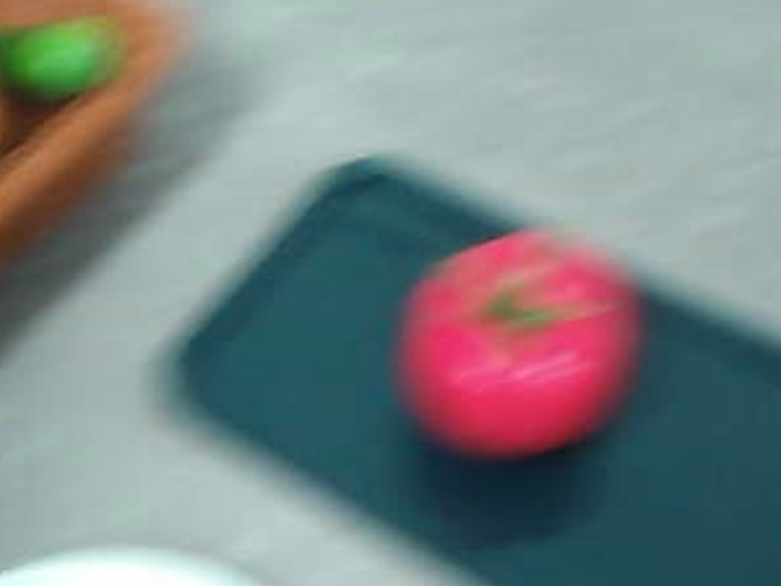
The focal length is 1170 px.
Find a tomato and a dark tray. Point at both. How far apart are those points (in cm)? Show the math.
Tomato: at (521, 342), depth ≈ 40.6 cm
Dark tray: at (717, 527), depth ≈ 43.2 cm
Offset across the image ≈ 10.1 cm
Depth offset = 43.2 − 40.6 = 2.6 cm
Total distance = √(offset across the image² + depth offset²) = √(10.1² + 2.6²) = 10.4 cm
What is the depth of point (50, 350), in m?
0.500
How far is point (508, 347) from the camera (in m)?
0.407
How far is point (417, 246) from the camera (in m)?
0.513
